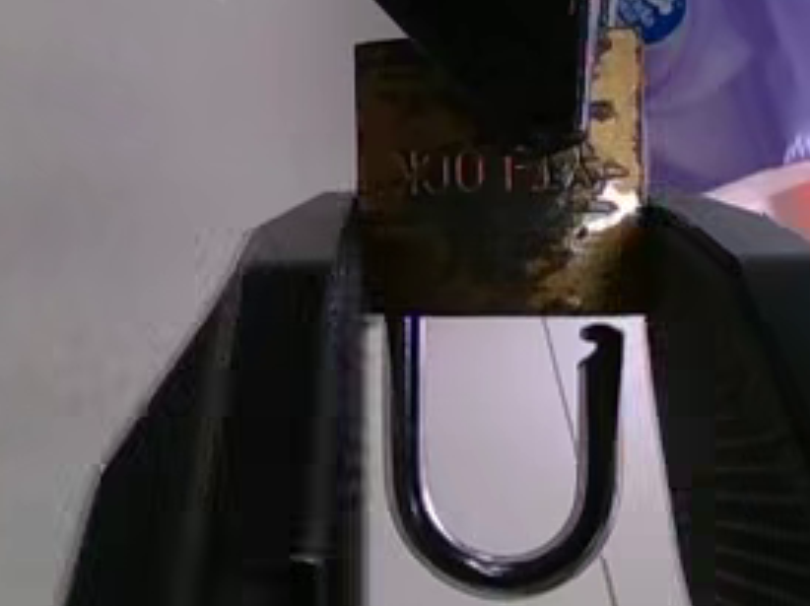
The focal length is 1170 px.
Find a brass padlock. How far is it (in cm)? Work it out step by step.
Position in the image: (477, 226)
Opposite edges: (358, 182), (642, 171)
Size in pixels = √((642 - 358)² + (182 - 171)²) = 284 px
Physical size ≈ 2.4 cm
Depth = focal length · physical size / size in pixels = 1170 · 2.4 / 284 = 9.9 cm
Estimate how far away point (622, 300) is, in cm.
9.6
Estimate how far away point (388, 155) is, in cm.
9.9
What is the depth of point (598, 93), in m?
0.098
